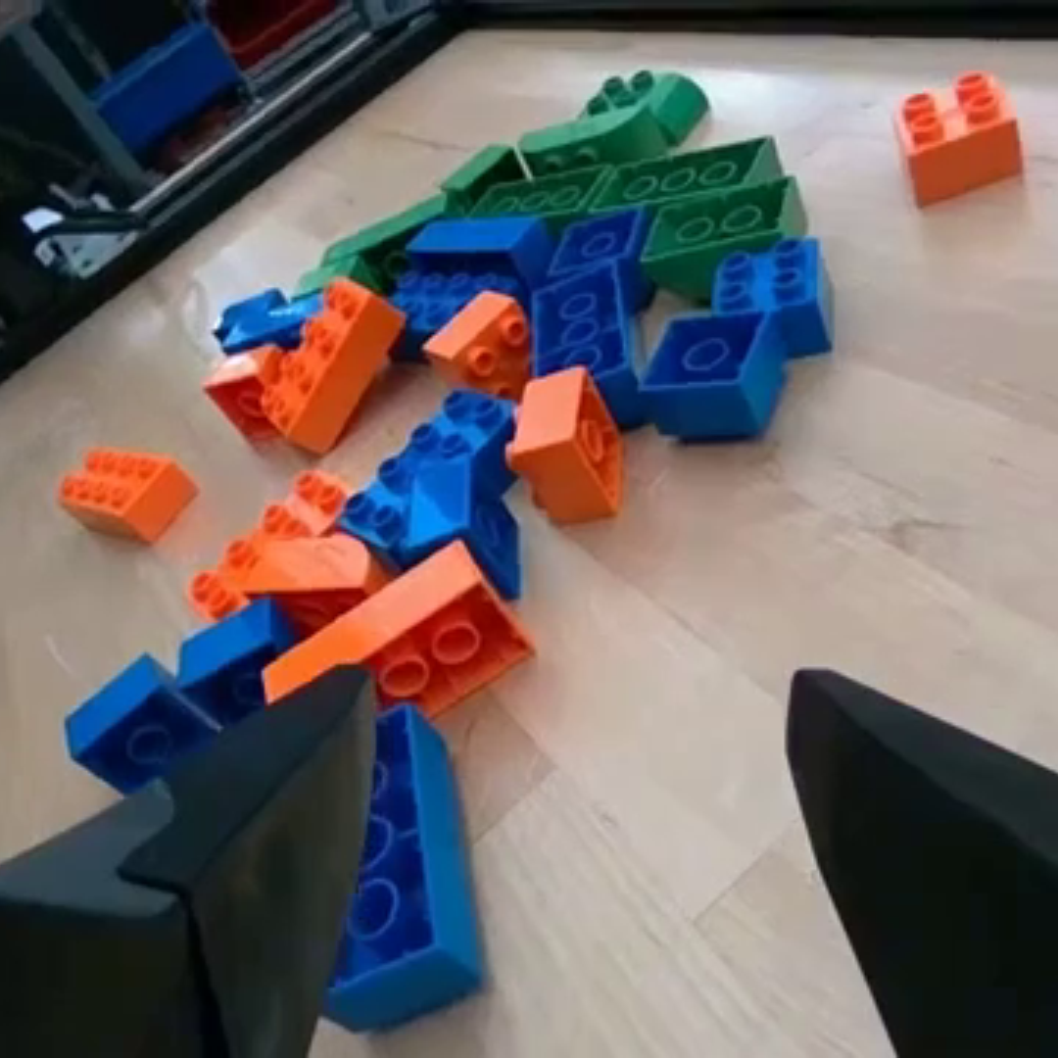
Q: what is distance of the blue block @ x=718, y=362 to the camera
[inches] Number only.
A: 10.5
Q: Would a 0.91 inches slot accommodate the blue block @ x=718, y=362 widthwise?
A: no
